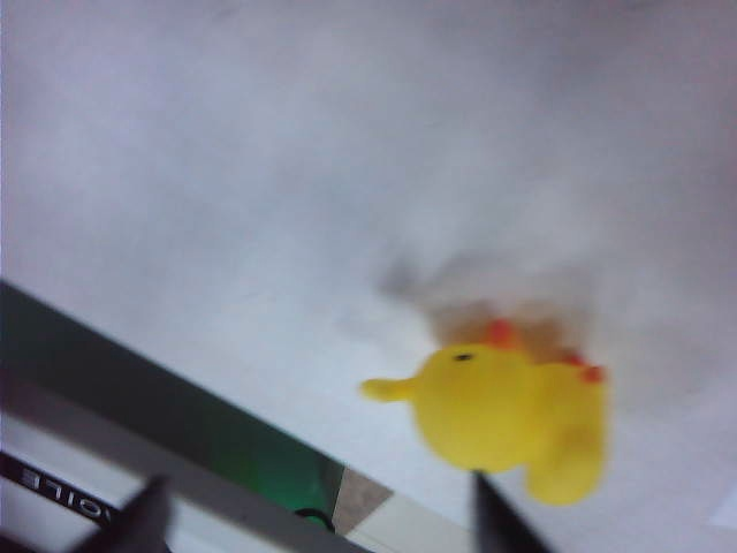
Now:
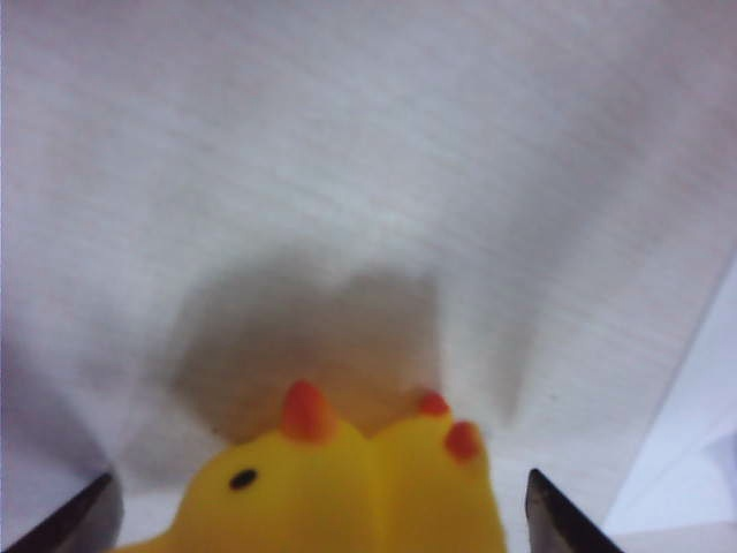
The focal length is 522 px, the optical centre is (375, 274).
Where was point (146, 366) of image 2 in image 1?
[415, 293]
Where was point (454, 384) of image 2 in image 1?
[595, 354]
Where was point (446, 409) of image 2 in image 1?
[585, 368]
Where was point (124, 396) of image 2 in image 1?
[397, 307]
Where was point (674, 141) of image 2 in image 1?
out of view
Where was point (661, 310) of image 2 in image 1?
out of view
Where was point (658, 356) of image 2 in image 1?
out of view
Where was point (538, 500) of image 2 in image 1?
on the gripper
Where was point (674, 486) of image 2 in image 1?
out of view
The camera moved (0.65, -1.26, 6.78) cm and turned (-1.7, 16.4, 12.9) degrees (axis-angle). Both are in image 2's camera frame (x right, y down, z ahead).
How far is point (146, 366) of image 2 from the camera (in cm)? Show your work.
Match in image 1: (415, 293)
Lens distortion: small
Without the rotation = (415, 293) rotated by (1.7, -16.4, -12.9) degrees = (267, 285)
Parallax in x = 267 - 146 = 121 px
Pixels from centre = 267 - 375 = -108 px
Depth = (focal length * move right - pixels from centre * move ahead) / parallax = (522 * 0.65 - (-108) * 6.78) / 121 = (339.3 - (-732.24)) / 121 = 1071.54 / 121 = 8.9 cm
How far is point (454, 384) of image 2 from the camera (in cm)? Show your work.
Match in image 1: (595, 354)
Lens distortion: small
Without the rotation = (595, 354) rotated by (1.7, -16.4, -12.9) degrees = (444, 302)
Parallax in y = 302 - 384 = -82 px
Pixels from centre = 302 - 274 = 28 px
Depth = (focal length * move down - pixels from centre * move ahead) / parallax = (522 * (-1.26) - 28 * 6.78) / (-82) = (-657.72 - 189.84) / (-82) = -847.56 / (-82) = 10.3 cm
